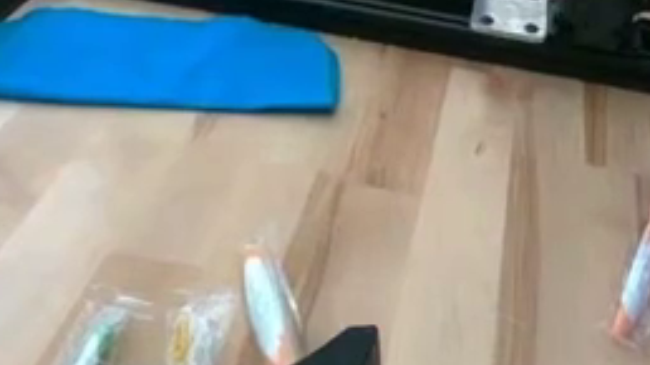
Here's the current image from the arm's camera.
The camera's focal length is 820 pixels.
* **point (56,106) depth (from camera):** 465 mm
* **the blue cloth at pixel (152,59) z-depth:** 504 mm
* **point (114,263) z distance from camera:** 375 mm
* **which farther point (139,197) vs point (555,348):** Point (139,197)
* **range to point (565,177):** 438 mm
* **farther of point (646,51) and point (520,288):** Point (646,51)
